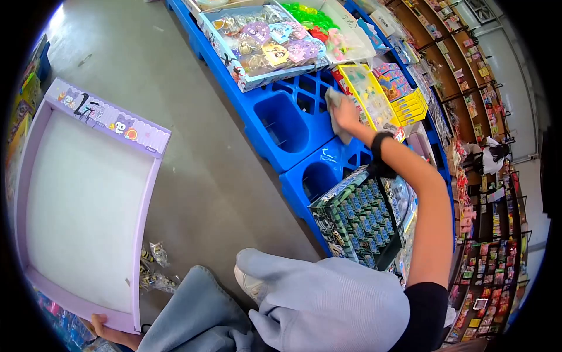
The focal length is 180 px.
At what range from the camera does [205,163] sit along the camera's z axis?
17.37 inches

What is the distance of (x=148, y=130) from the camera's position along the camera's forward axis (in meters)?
0.201

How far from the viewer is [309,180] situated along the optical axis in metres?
0.515

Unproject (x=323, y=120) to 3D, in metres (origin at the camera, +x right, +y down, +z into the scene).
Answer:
(0.111, -0.135, 0.444)

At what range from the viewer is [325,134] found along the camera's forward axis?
1.440 feet

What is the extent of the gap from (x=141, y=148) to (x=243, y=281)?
37.3 cm

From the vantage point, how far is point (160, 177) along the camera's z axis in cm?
39.3

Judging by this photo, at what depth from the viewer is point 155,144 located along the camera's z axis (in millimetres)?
208

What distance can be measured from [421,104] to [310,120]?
0.550 meters

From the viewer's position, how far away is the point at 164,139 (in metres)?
0.216

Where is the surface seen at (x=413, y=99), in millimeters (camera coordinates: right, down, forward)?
(516, -282, 516)

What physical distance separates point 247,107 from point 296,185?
197 mm

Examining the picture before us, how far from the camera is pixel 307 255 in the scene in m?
0.508

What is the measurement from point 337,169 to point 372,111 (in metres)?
0.275

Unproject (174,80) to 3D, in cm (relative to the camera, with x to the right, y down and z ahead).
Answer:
(-32.9, -28.7, 43.5)

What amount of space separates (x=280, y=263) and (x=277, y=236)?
11.26 inches

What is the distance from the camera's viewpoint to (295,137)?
1.537 feet
